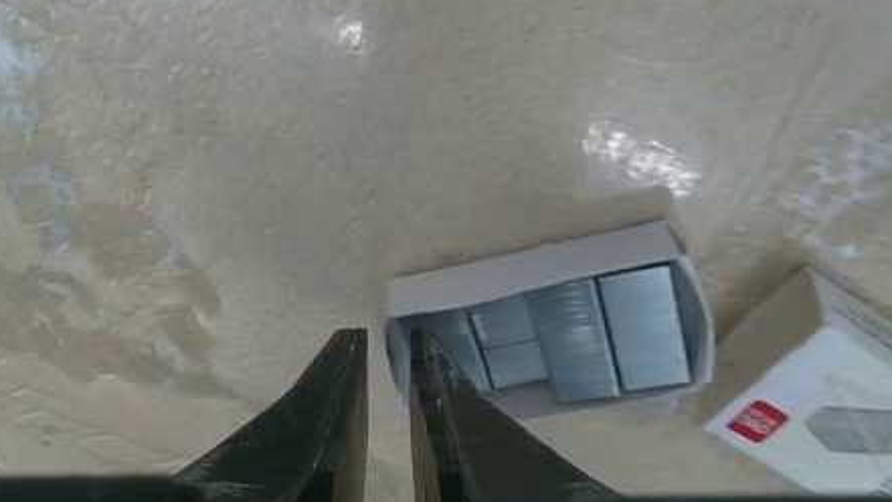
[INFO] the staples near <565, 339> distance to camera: 0.154 metres
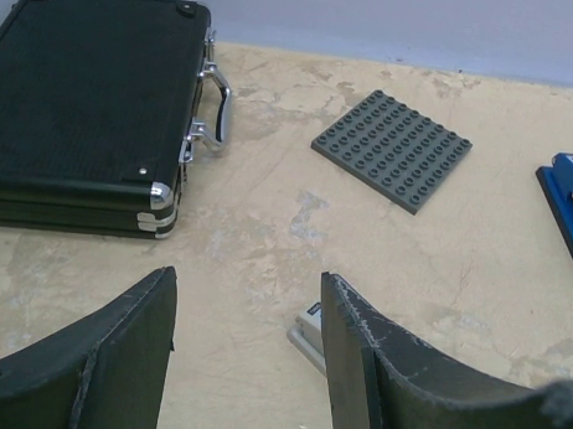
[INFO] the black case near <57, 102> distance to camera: 0.419 metres
